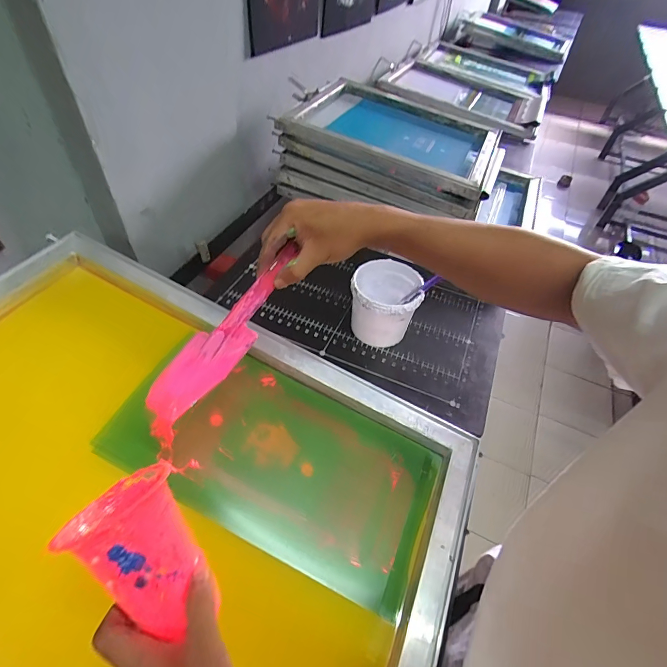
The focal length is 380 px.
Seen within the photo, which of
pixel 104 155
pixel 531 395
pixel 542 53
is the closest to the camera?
pixel 104 155

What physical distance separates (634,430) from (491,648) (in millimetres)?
241

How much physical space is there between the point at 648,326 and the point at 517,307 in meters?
0.143

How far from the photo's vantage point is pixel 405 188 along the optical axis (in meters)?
0.892

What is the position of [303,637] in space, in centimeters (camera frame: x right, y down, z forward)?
(-3.0, 30.2, 38.1)

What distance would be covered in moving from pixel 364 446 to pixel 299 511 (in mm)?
112

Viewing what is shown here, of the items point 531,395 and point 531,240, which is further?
point 531,395

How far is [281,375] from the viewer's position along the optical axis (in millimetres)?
535

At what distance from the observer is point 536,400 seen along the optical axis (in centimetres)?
155.0

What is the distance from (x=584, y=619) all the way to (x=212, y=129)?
132.2 centimetres

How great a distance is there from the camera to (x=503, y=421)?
4.993ft

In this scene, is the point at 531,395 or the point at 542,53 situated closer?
the point at 531,395

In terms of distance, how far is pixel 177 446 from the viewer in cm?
44.6

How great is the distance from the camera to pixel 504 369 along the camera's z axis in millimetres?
1545

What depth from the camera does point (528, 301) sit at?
425 millimetres

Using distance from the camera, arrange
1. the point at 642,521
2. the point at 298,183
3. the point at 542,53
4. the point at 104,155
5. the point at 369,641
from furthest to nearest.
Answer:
1. the point at 542,53
2. the point at 298,183
3. the point at 104,155
4. the point at 369,641
5. the point at 642,521

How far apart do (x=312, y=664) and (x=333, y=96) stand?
1.203 metres

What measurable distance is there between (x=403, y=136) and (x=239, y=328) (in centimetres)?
83.7

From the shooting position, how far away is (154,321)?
54.6 cm

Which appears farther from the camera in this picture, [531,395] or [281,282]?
[531,395]

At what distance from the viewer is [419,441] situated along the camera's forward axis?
20.04 inches

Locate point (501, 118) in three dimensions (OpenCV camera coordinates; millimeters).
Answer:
(598, -763, 1364)

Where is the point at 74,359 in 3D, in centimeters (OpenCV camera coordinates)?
(-33.6, 3.4, 49.9)
